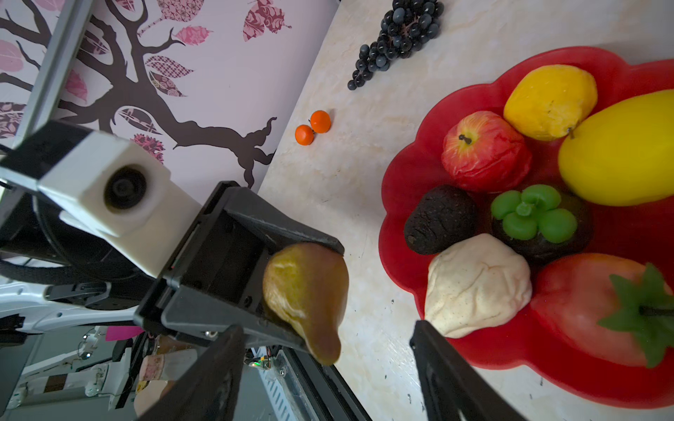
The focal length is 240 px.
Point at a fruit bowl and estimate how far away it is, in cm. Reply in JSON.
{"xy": [497, 344], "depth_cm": 18.2}
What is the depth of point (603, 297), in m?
0.135
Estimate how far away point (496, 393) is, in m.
0.062
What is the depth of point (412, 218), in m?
0.232
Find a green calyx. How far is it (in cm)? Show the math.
Position in the image: (527, 211)
Edges: (532, 238), (537, 184)
Apparent size = sqrt((537 - 532)^2 + (238 - 184)^2) = 54 px
Real size ≈ 3.8 cm
Distance = focal length * real size / apparent size = 240 * 3.8 / 54 = 16.9 cm
